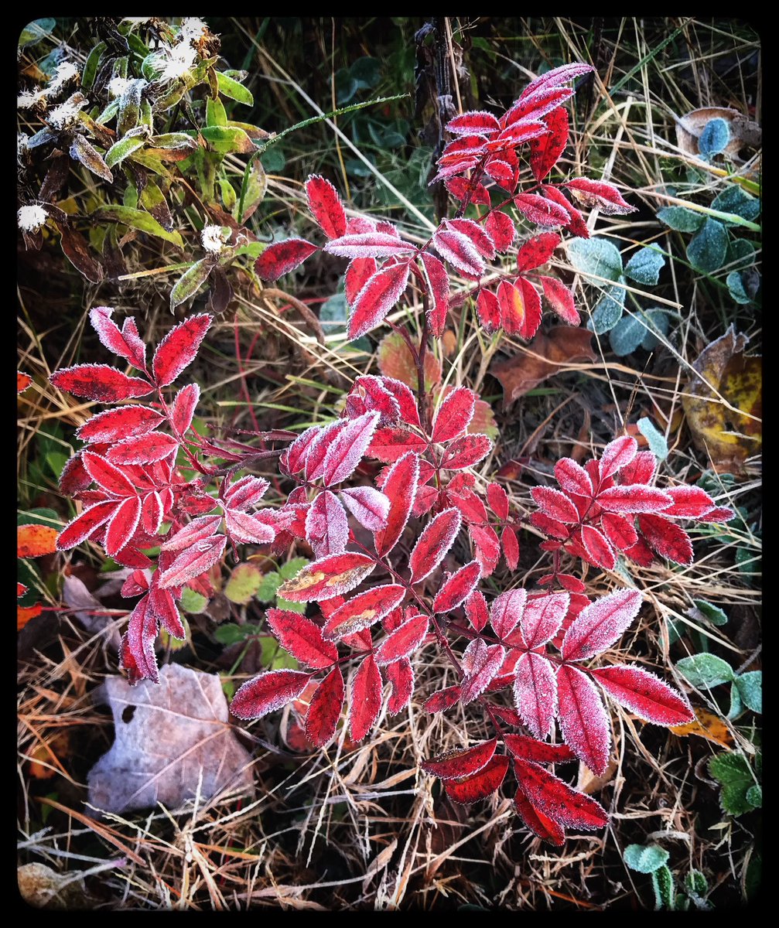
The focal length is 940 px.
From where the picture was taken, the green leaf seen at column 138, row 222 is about 330 mm away.
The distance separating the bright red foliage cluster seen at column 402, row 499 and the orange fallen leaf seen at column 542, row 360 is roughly 136 mm.
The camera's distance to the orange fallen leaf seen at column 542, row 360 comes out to 376 mm.
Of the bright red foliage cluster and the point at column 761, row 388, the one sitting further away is the point at column 761, row 388.
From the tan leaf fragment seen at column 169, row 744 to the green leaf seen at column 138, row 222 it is 189 mm.
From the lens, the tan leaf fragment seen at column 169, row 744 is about 346 mm away.
